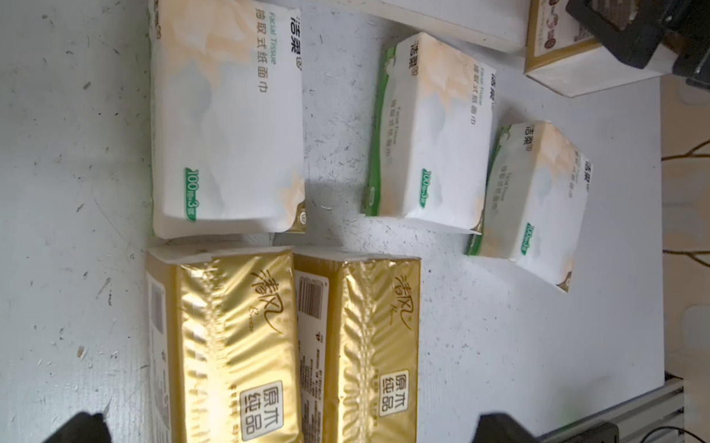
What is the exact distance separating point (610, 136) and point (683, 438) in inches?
18.24

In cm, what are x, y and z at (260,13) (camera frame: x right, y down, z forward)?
(-5.6, -11.4, 21.8)

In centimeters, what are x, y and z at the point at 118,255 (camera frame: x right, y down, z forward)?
(-14.9, 2.0, 22.3)

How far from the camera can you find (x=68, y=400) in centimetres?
20.8

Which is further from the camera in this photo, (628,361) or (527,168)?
(628,361)

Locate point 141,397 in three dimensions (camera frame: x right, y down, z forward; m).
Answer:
(-0.138, 0.106, 0.232)

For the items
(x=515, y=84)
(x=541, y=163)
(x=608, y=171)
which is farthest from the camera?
(x=608, y=171)

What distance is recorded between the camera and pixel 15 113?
0.190 metres

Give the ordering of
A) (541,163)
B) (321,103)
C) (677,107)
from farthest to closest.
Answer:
(677,107) > (541,163) > (321,103)

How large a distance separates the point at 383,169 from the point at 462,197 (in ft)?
0.213

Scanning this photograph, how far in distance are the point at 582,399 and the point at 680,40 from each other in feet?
1.313

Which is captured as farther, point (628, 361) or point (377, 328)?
point (628, 361)

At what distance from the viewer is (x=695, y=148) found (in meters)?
0.683

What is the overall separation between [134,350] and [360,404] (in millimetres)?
144

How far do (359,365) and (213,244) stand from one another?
0.354 ft

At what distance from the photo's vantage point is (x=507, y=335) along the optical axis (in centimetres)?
44.6

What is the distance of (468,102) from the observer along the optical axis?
0.324 m

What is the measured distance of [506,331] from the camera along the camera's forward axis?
445mm

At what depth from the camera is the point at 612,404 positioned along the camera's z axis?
56.9 cm

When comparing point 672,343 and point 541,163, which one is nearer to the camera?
point 541,163

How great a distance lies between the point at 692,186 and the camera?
2.251 ft

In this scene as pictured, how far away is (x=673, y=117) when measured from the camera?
703 mm

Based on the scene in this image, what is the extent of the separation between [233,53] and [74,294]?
0.536 ft
